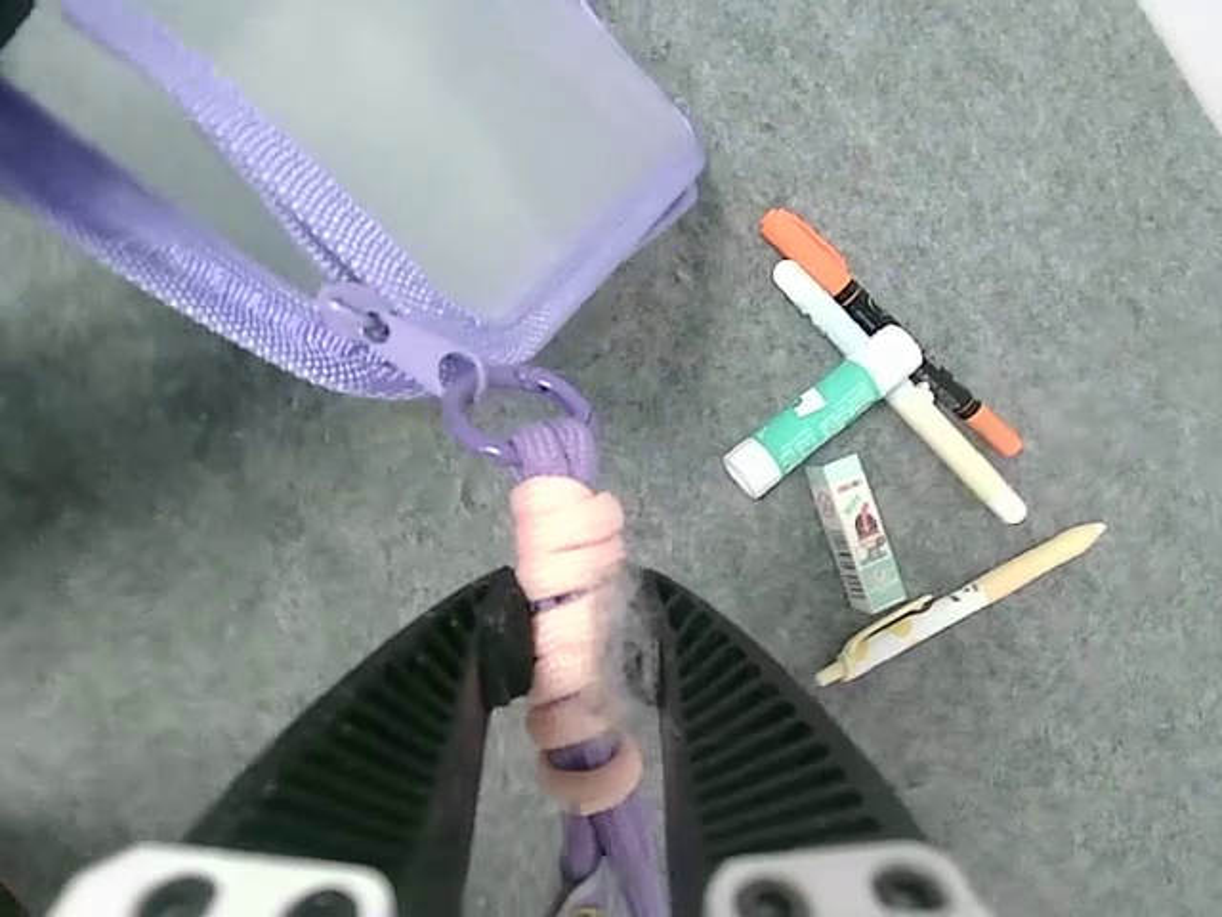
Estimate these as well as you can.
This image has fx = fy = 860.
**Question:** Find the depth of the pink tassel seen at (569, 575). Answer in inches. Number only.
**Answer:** 4.8

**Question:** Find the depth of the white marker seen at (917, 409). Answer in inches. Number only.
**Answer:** 13.2

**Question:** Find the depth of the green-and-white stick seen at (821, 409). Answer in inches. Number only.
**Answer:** 12.2

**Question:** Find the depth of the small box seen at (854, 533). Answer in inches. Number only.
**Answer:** 12.5

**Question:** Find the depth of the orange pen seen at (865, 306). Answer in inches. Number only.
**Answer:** 13.0

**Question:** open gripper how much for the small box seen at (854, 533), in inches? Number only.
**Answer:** 0.8

